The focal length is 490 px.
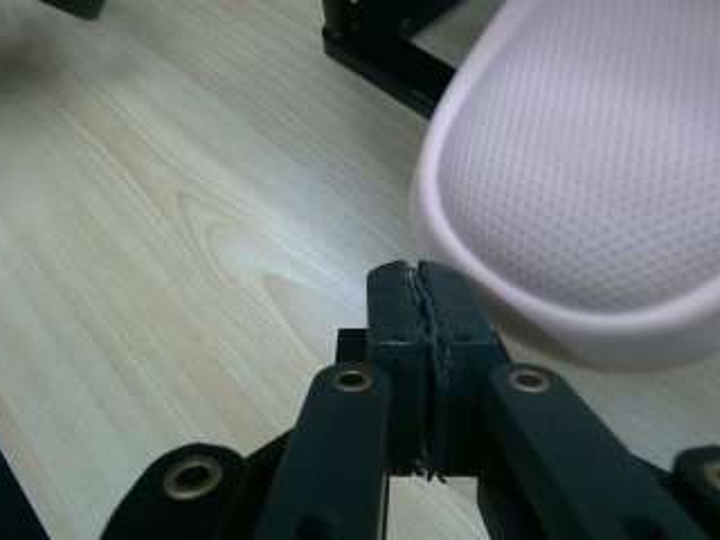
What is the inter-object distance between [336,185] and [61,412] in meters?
0.158

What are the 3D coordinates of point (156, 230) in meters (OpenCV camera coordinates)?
(-0.101, -0.020, 0.246)

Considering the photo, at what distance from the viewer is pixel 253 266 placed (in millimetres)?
229

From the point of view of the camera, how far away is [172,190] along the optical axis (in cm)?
25.7

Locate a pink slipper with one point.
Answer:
[649,181]

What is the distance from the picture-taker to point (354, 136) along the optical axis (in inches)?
10.22

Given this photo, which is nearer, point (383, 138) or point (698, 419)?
point (698, 419)

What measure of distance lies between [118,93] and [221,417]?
0.214 metres

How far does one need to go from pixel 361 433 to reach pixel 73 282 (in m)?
0.225

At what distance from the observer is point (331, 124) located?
265 millimetres

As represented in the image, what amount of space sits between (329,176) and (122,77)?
0.524 ft

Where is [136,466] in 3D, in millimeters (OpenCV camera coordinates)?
(-88, 78, 194)

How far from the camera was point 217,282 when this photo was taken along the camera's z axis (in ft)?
0.748

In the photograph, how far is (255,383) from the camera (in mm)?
203

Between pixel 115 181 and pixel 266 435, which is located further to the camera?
pixel 115 181

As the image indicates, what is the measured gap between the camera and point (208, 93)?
0.948ft

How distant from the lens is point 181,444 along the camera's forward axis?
19.6 cm

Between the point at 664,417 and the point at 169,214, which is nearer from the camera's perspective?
the point at 664,417
